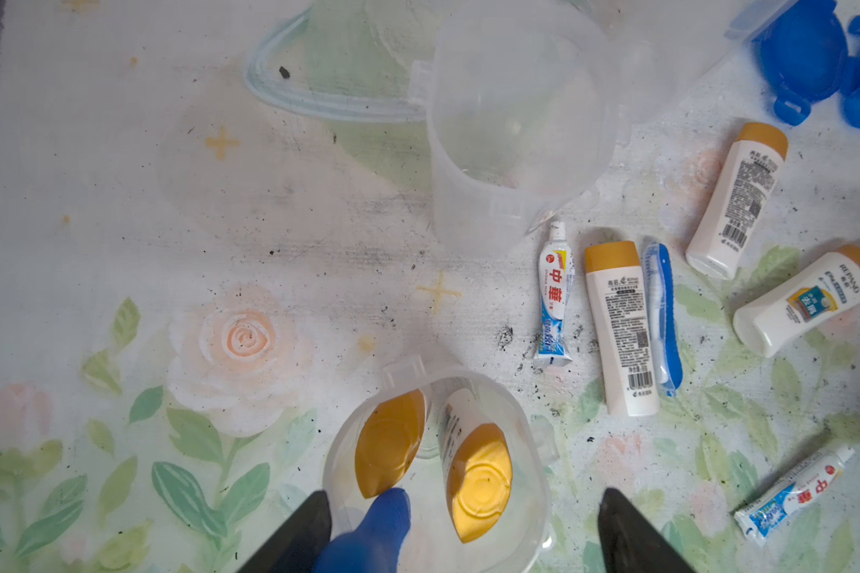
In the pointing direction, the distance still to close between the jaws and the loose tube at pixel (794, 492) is 12 centimeters.
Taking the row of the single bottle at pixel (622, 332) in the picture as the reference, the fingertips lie below it.
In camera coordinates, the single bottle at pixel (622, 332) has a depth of 25 centimeters.
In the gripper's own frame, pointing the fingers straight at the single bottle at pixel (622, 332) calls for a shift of 11 centimeters to the right and 4 centimeters down.
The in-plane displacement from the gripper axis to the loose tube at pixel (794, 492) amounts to 25 centimeters to the right and 15 centimeters down.
